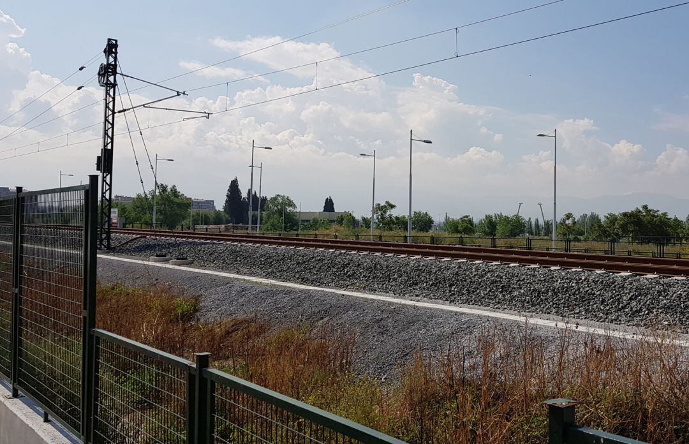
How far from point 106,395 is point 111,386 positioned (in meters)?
0.15

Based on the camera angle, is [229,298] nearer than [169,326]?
No

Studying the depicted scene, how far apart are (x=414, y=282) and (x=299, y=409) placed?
15678 mm

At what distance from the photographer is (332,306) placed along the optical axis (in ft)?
46.1

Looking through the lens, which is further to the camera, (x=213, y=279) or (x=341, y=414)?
(x=213, y=279)

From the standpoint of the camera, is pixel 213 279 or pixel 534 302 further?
pixel 213 279

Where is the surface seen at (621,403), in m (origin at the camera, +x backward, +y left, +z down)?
(-6.20, -2.84, 1.86)

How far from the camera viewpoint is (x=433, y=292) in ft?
56.1

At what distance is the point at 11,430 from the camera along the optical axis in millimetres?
6914

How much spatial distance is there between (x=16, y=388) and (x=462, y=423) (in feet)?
17.4

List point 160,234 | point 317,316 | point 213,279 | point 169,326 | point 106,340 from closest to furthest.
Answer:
point 106,340 → point 169,326 → point 317,316 → point 213,279 → point 160,234

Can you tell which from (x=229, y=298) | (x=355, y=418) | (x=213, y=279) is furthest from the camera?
(x=213, y=279)

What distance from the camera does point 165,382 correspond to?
428 centimetres

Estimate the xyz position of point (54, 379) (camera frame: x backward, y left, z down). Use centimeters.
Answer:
(-618, 296, 161)

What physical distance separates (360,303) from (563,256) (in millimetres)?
9963

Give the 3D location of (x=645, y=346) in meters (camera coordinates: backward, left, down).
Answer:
(-7.12, -3.55, 1.47)

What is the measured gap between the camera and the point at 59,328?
6012 millimetres

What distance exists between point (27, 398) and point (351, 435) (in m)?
6.25

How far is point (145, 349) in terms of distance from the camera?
13.6 feet

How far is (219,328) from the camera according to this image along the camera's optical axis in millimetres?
12609

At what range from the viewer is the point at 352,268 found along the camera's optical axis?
20359mm

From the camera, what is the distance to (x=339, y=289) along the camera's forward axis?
18.3m

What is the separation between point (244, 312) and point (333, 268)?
651 centimetres
